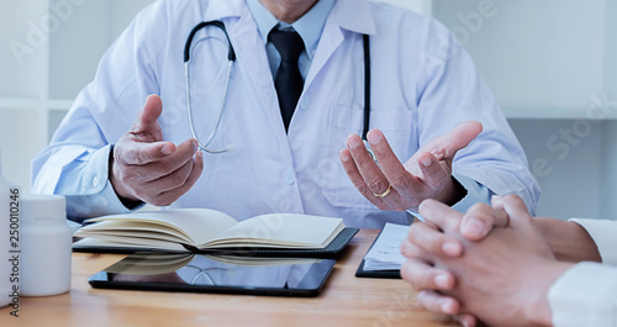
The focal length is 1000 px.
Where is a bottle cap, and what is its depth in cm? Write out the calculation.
Location: (43, 207)
Opposite edges: (21, 207), (66, 206)
Apparent span = sqrt((66 - 21)**2 + (207 - 206)**2) = 45 px
Actual span ~ 3.9 cm
Depth = focal length * actual span / apparent span = 1000 * 3.9 / 45 = 86.7 cm
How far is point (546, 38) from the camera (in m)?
1.824
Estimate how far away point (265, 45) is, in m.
1.441
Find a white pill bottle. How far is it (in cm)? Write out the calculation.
Location: (45, 246)
Opposite edges: (45, 195), (45, 295)
Apparent span = 295 - 195 = 100 px
Actual span ~ 8.8 cm
Depth = focal length * actual span / apparent span = 1000 * 8.8 / 100 = 88.0 cm
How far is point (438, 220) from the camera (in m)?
0.847
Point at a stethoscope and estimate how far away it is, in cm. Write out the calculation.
Location: (228, 75)
Opposite edges: (186, 83), (369, 90)
Apparent span = sqrt((369 - 186)**2 + (90 - 83)**2) = 183 px
Actual span ~ 25.9 cm
Depth = focal length * actual span / apparent span = 1000 * 25.9 / 183 = 141.5 cm
